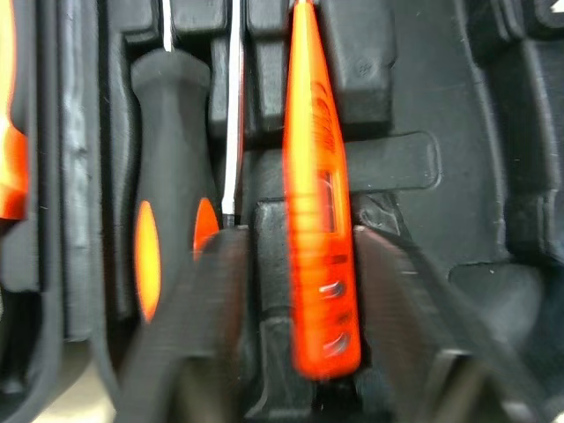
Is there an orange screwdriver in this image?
yes

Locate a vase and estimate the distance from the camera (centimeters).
I can't see the vase here.

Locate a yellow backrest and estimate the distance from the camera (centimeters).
I don't see a yellow backrest.

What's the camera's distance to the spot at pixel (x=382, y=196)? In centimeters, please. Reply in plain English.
In this image, the depth of the spot at pixel (x=382, y=196) is roughly 11.0 cm.

